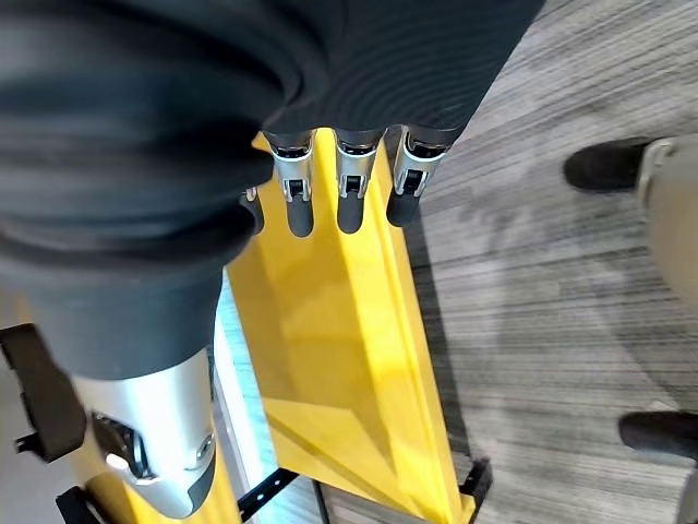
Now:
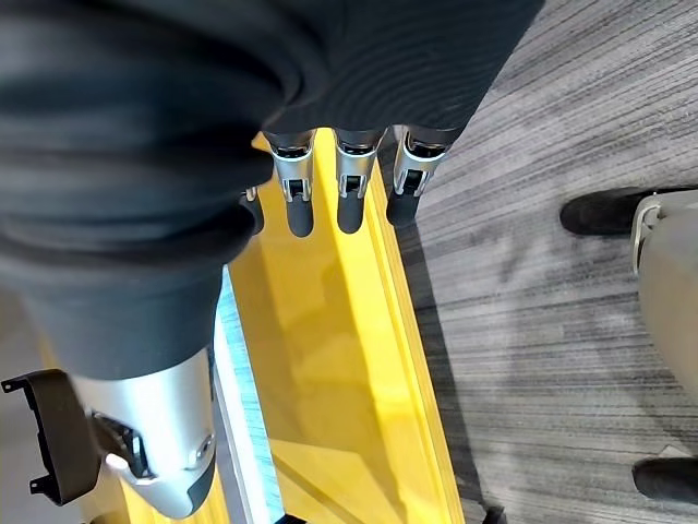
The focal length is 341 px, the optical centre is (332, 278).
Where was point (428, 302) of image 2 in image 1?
[422, 261]
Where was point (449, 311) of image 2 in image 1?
[444, 270]
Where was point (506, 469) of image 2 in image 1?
[494, 423]
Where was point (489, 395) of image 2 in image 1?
[480, 353]
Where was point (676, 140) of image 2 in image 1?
[689, 85]
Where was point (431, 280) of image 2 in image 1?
[426, 237]
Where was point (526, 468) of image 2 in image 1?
[513, 422]
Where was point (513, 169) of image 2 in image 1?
[516, 117]
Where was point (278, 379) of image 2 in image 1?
[270, 340]
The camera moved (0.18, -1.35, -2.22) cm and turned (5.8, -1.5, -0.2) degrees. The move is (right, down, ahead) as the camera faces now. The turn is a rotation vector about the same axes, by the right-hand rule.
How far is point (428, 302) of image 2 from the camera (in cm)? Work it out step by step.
In image 1: (422, 261)
Lens distortion: small
With the camera's turn undone = (422, 261) rotated by (-5.8, 1.5, 0.2) degrees = (432, 296)
Parallax in y = 296 - 302 = -6 px, too small to triangulate
Depth by eye: about 72.3 cm
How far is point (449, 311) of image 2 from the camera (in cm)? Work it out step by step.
In image 1: (444, 270)
Lens distortion: small
With the camera's turn undone = (444, 270) rotated by (-5.8, 1.5, 0.2) degrees = (454, 305)
Parallax in y = 305 - 311 = -6 px, too small to triangulate
Depth by eye: about 69.4 cm
